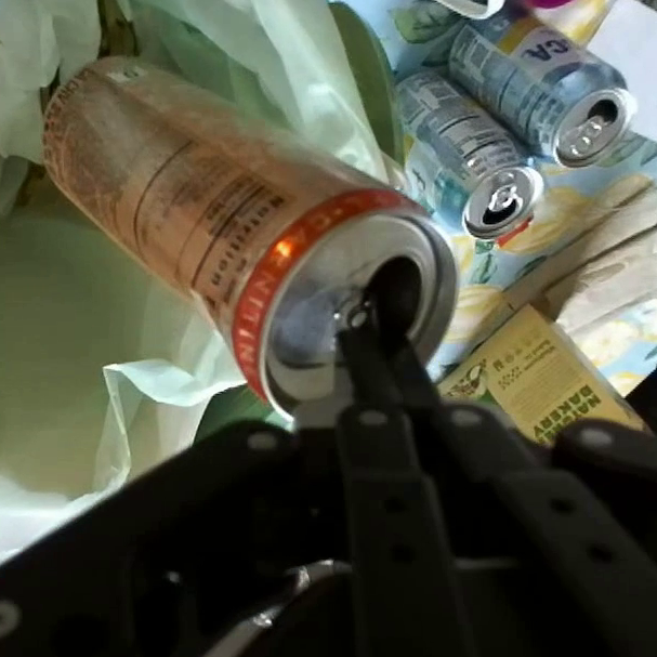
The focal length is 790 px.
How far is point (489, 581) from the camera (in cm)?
9.4
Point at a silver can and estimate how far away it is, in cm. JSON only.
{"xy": [555, 92], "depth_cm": 45.8}
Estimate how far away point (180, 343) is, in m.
0.34
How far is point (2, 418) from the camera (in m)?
0.36
